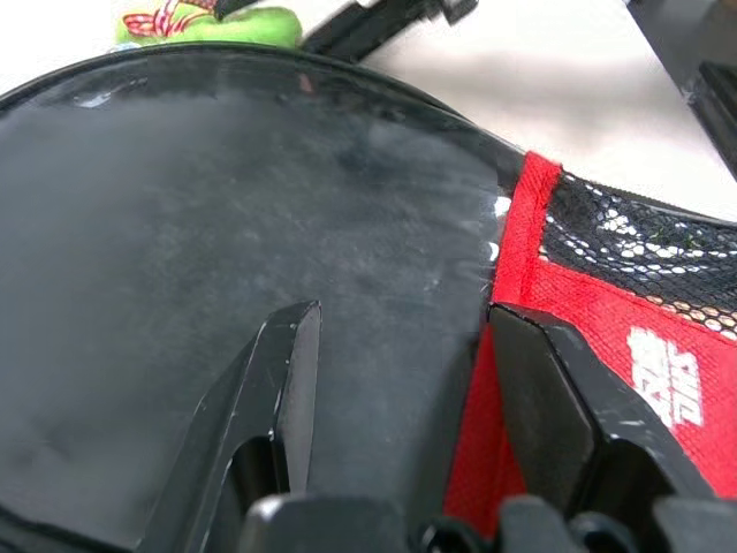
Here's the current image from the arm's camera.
How far from the surface at [196, 248] is the surface at [143, 97]? In cm, please. Answer in a sentence.
The distance from the surface at [143, 97] to the surface at [196, 248] is 7.2 centimetres.
Which sits further from the lens, the surface at [478, 135] or the surface at [449, 240]? Answer in a sentence.
Of the two, the surface at [449, 240] and the surface at [478, 135], the farther is the surface at [478, 135].
Is the camera more than 20 centimetres away from the surface at [196, 248]?
No
distance the surface at [327, 358] and the surface at [478, 135]
In cm, please. Answer in a sentence.
The Euclidean distance from the surface at [327, 358] to the surface at [478, 135] measures 10.6 centimetres.
What's the length of the vector from the surface at [523, 273] to the surface at [449, 240]? In cm, please. Answer in a sentence.
From the surface at [523, 273] to the surface at [449, 240] it is 2.3 centimetres.
Estimate how far from the lens the surface at [696, 404] is. In cm, please. Answer in a sentence.
The photo places the surface at [696, 404] at a depth of 10.5 centimetres.
